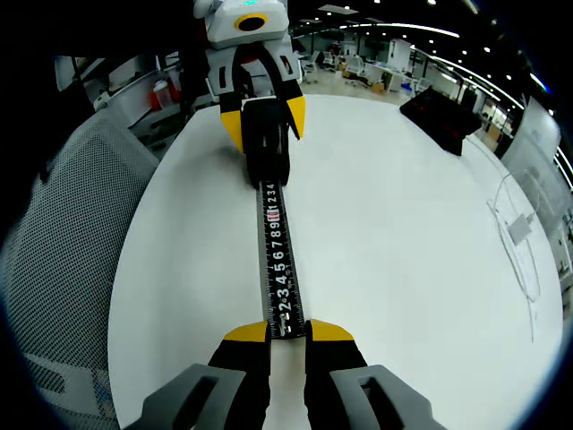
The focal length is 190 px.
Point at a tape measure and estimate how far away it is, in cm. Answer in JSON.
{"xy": [285, 315], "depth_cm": 11.8}
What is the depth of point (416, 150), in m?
0.27
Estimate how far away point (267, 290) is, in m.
0.13
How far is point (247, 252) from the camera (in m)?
0.16
